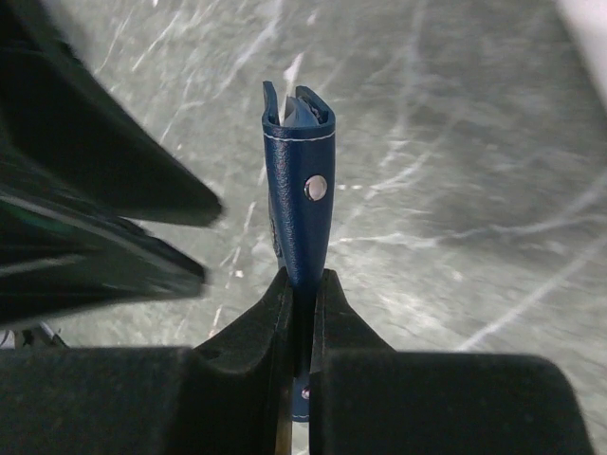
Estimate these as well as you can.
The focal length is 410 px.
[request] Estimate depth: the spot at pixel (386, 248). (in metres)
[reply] Looks like 0.261 m.
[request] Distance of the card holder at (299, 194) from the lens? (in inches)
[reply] 4.2 in.
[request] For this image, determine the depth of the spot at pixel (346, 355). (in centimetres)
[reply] It's roughly 3.3 cm from the lens.
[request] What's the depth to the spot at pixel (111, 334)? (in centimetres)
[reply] Approximately 47.7 cm.
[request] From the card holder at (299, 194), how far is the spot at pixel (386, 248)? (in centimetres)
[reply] About 16.6 cm.
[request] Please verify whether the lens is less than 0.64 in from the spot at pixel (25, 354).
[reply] No.
